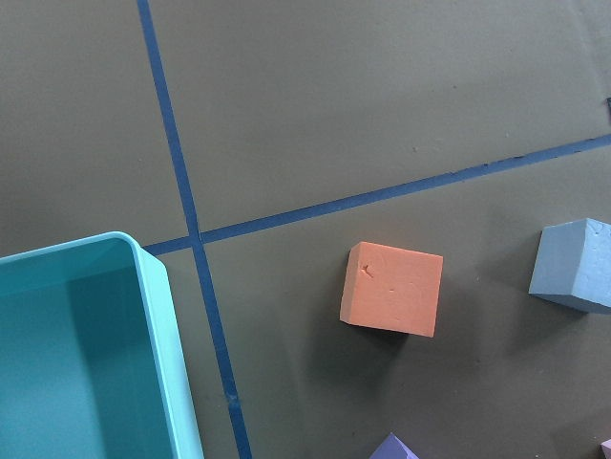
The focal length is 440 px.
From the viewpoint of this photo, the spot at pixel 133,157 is 38.5 cm away.
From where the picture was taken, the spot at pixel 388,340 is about 37.8 cm away.
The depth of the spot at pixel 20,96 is 38.6 cm.
